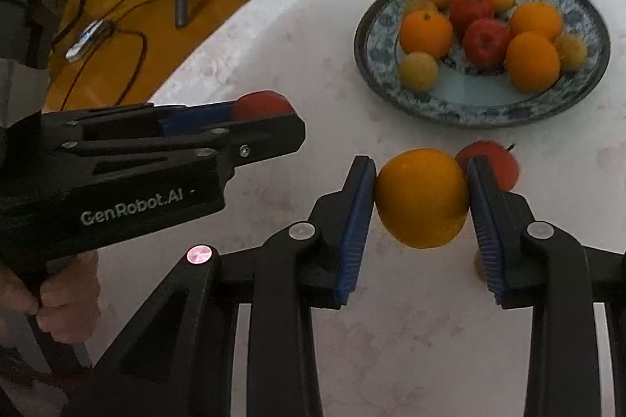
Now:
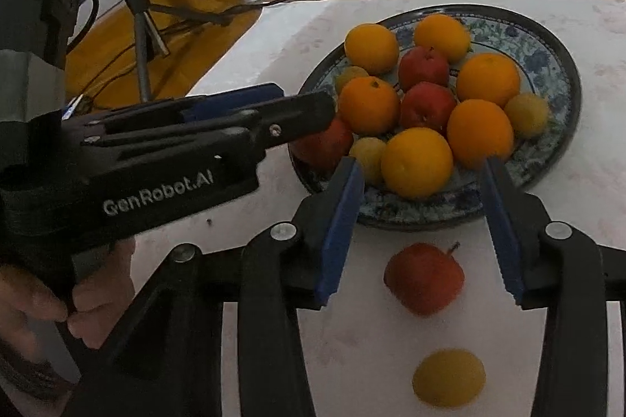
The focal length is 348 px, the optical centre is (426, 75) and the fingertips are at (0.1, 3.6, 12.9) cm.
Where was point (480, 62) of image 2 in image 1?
[531, 7]
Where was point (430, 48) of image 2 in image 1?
out of view
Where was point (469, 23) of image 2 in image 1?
out of view
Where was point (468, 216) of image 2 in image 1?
[521, 122]
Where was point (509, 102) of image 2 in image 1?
[556, 40]
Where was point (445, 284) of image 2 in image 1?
[502, 177]
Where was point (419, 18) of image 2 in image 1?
out of view
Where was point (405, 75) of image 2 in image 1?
[459, 13]
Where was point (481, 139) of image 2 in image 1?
[532, 66]
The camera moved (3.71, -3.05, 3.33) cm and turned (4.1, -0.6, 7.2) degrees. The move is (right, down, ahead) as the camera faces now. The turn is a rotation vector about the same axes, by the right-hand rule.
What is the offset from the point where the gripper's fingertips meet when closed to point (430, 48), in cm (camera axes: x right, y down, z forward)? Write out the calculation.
Same point in image 1: out of view, so can't triangulate
Estimated depth ~ 21.0 cm
Right of the camera = (x - centre x) * depth / focal length = (430 - 426) * 21.0 / 348 = 0.2 cm
Down from the camera = (y - centre y) * depth / focal length = (48 - 75) * 21.0 / 348 = -1.6 cm
From the fingertips = (right, down, depth) - fingertips = (0.2, -1.6, 21.0) - (0.1, 3.6, 12.9) = (0.1, -5.2, 8.1) cm
Between the fingers? no
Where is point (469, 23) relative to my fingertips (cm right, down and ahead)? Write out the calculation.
Same point in image 1: out of view, so can't triangulate
Estimated depth ~ 25.3 cm
Right of the camera = (x - centre x) * depth / focal length = (469 - 426) * 25.3 / 348 = 3.1 cm
Down from the camera = (y - centre y) * depth / focal length = (23 - 75) * 25.3 / 348 = -3.8 cm
From the fingertips = (right, down, depth) - fingertips = (3.1, -3.8, 25.3) - (0.1, 3.6, 12.9) = (3.0, -7.4, 12.4) cm
Between the fingers? no
